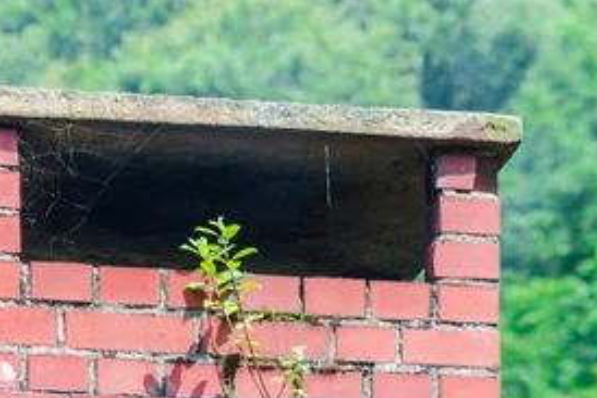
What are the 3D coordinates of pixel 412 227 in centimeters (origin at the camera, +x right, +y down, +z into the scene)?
(23, 6, 1241)

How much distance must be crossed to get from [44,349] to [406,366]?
2.29 ft

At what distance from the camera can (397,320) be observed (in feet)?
35.7

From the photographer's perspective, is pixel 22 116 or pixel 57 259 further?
pixel 57 259

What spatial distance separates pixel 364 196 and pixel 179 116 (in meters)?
1.25

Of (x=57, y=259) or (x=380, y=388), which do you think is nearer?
(x=380, y=388)

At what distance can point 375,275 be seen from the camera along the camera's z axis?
519 inches

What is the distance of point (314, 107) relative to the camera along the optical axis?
1082 cm

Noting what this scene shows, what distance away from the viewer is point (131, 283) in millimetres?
10730

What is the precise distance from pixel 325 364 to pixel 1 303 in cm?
61

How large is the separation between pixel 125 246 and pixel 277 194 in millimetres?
934

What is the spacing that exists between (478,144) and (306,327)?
19.9 inches

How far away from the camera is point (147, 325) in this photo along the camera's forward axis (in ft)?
35.1

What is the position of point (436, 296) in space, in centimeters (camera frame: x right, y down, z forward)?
(25, 17, 1096)

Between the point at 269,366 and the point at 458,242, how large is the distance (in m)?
0.54

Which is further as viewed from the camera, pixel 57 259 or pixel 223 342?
pixel 57 259

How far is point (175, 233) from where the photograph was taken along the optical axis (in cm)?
1283

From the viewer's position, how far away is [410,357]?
10853mm

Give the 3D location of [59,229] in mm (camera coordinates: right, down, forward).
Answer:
(-487, 62, 12549)

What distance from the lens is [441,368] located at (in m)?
10.9

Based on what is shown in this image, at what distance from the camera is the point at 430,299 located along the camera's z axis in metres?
11.0
